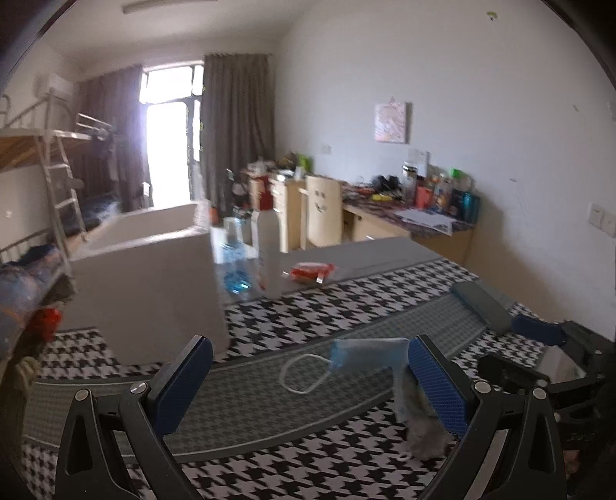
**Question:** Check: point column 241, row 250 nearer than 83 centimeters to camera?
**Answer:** yes

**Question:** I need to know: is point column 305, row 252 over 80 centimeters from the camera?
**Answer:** no

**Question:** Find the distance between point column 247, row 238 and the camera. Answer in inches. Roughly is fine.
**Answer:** 104

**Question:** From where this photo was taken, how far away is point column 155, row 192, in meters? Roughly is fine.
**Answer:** 3.09

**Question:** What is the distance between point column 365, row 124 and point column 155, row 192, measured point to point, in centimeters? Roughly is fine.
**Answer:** 328

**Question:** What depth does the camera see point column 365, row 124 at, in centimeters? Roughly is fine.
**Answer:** 161

